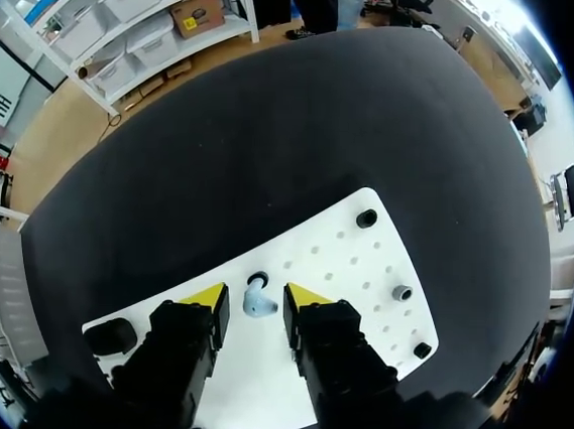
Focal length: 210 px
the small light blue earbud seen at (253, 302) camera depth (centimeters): 9
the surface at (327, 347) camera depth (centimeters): 7
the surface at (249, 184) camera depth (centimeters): 15
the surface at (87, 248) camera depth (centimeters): 14
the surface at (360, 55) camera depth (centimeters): 17
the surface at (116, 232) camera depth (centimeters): 14
